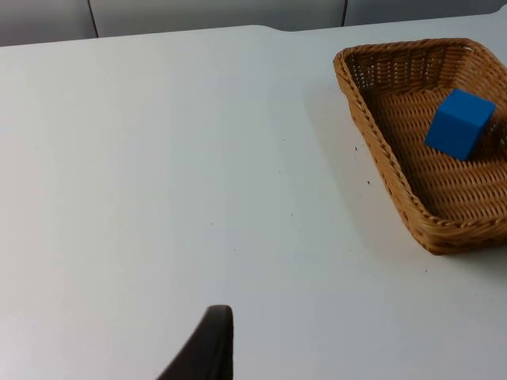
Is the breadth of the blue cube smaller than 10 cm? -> Yes.
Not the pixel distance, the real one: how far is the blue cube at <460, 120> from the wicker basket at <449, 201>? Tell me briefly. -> I'd say 8.7 cm.
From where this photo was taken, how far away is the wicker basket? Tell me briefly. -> I'd estimate 51.2 cm.
